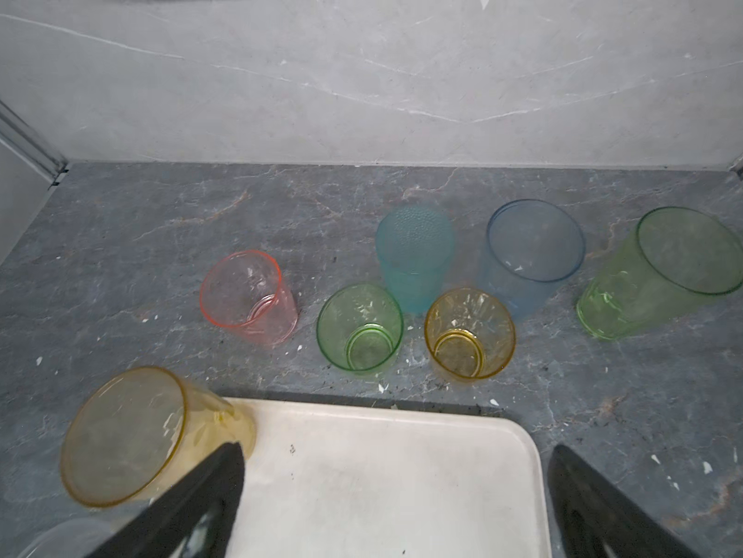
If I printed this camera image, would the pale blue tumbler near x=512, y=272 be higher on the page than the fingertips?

Yes.

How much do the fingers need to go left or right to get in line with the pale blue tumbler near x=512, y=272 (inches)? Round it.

Right by 4 in.

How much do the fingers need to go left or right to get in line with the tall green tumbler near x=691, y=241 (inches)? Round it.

Right by 10 in.

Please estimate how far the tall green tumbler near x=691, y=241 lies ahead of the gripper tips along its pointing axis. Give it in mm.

209 mm.

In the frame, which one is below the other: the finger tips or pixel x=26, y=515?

Pixel x=26, y=515.

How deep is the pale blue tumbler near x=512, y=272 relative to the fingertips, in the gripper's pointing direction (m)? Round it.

0.17 m.

